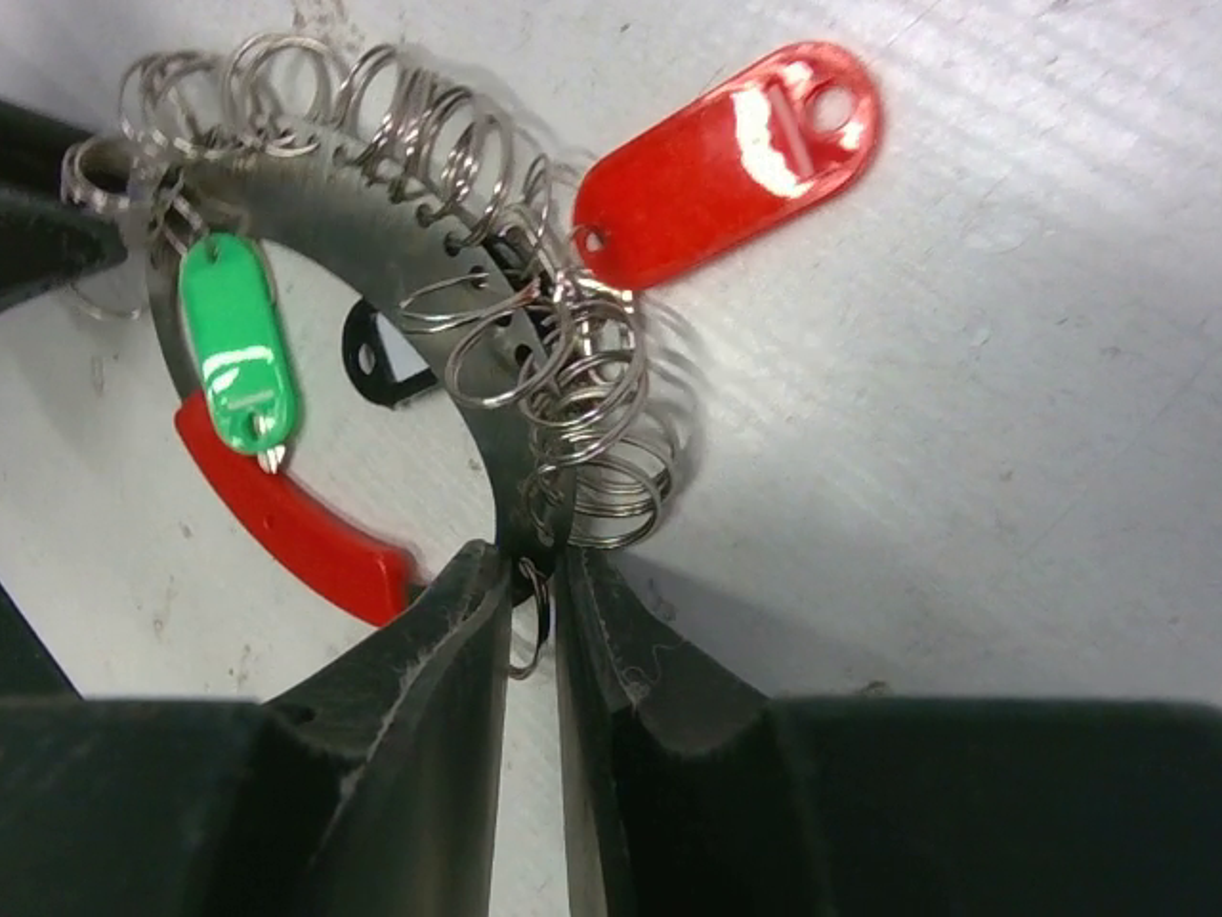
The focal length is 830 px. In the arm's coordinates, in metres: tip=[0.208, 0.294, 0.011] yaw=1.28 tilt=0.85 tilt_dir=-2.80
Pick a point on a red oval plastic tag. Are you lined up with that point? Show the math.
Red oval plastic tag: at (764, 148)
Where the gripper would land if lowered straight down: (542, 553)
Offset right in the picture ≈ 0.038 m
Offset up in the picture ≈ 0.068 m
Picture right, in the arm's axes = (cos(yaw), sin(yaw)) = (cos(1.28), sin(1.28)) = (0.287, 0.958)
Picture up, in the arm's axes = (-sin(yaw), cos(yaw)) = (-0.958, 0.287)
Move = offset right × picture right + offset up × picture up = 0.038 × (0.287, 0.958) + 0.068 × (-0.958, 0.287) = (-0.054, 0.056) m
Goal = tip + move = (0.208, 0.294) + (-0.054, 0.056) = (0.154, 0.350) m
Distance to move = √((-0.054)² + 0.056²) = 0.078 m
Lined up (within 0.02 m)? 0.078 ≥ 0.02, so no
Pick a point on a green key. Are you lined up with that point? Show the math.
Green key: at (224, 287)
Where the gripper would land if lowered straight down: (542, 553)
Offset right in the picture ≈ -0.081 m
Offset up in the picture ≈ 0.047 m
Picture right, in the arm's axes = (cos(yaw), sin(yaw)) = (cos(1.28), sin(1.28)) = (0.287, 0.958)
Picture up, in the arm's axes = (-sin(yaw), cos(yaw)) = (-0.958, 0.287)
Move = offset right × picture right + offset up × picture up = -0.081 × (0.287, 0.958) + 0.047 × (-0.958, 0.287) = (-0.068, -0.064) m
Goal = tip + move = (0.208, 0.294) + (-0.068, -0.064) = (0.140, 0.230) m
Distance to move = √((-0.068)² + (-0.064)²) = 0.093 m
Lined up (within 0.02 m)? 0.093 ≥ 0.02, so no
